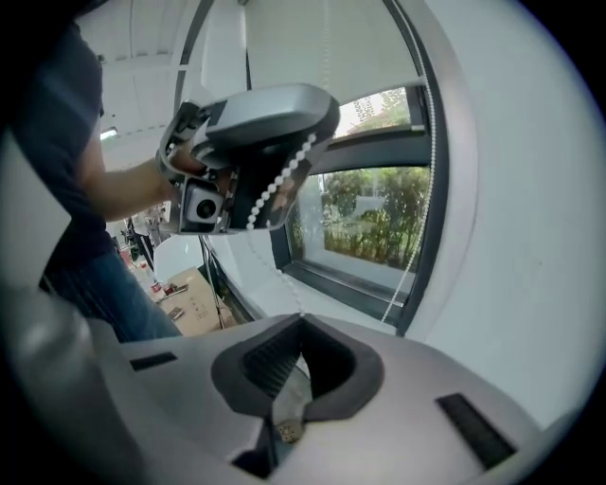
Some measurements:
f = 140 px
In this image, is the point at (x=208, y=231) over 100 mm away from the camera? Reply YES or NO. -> YES
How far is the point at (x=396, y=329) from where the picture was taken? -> Approximately 46.5 cm.
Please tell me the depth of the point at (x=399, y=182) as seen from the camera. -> Approximately 49.2 cm.
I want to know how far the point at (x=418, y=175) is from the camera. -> Maybe 40.6 cm.
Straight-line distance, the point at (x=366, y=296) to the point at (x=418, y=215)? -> That's roughly 42.7 cm.
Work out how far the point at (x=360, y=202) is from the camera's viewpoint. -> It's roughly 66.6 cm from the lens.
